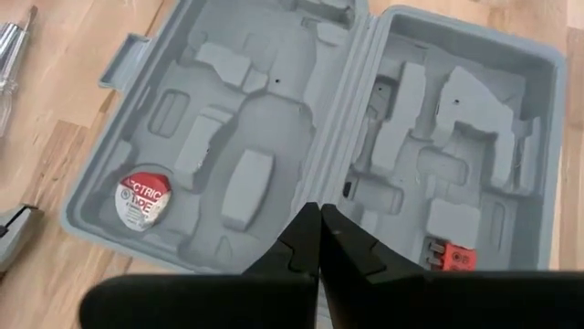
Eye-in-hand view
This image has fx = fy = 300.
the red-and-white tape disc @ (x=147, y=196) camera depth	18 cm
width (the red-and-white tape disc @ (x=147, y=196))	3 cm
